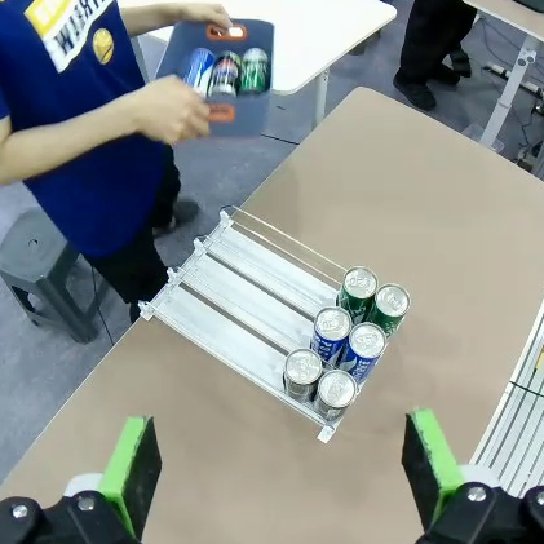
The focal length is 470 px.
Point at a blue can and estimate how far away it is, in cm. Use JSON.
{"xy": [334, 322], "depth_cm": 63.1}
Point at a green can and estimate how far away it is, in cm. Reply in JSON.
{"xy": [390, 305], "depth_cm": 64.5}
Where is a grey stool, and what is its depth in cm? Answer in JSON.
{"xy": [35, 260], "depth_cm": 136.0}
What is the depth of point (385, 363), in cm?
75.1
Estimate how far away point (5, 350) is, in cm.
164.9
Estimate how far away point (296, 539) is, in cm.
62.0
